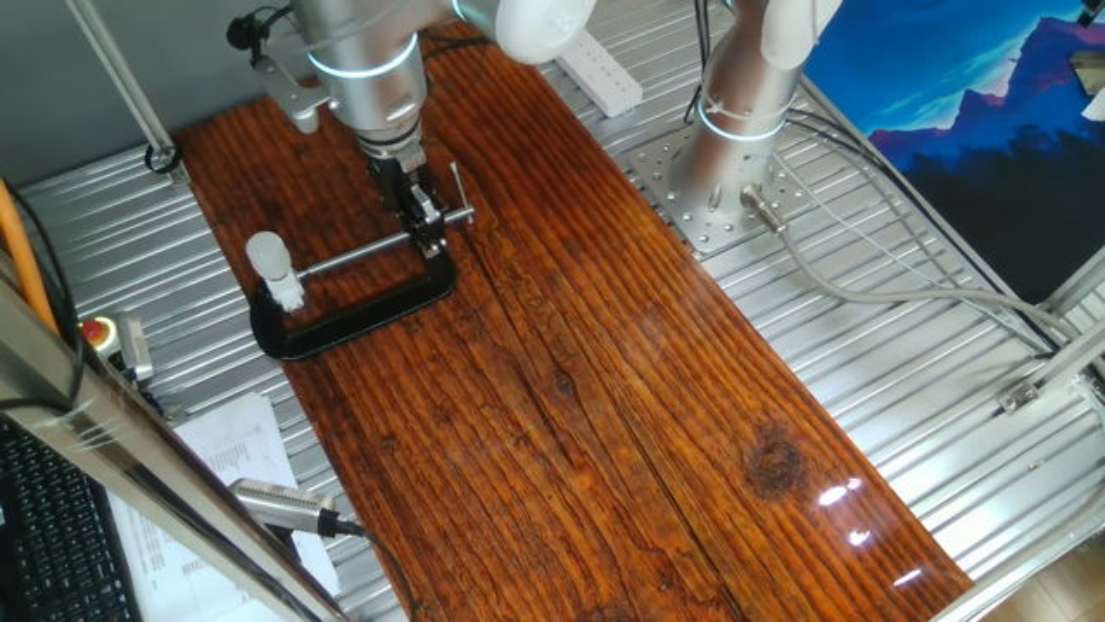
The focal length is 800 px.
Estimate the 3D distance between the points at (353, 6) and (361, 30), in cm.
2.5
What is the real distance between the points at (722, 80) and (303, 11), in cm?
58.4
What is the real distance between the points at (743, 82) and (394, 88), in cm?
49.6
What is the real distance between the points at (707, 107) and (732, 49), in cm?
11.2
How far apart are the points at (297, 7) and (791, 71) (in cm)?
62.7
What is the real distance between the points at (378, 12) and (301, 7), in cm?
6.2
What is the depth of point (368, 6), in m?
0.648
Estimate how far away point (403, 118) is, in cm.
76.8
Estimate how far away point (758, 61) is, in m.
0.988
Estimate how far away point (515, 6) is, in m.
0.624
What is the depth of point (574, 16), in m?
0.659
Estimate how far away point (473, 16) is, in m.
0.663
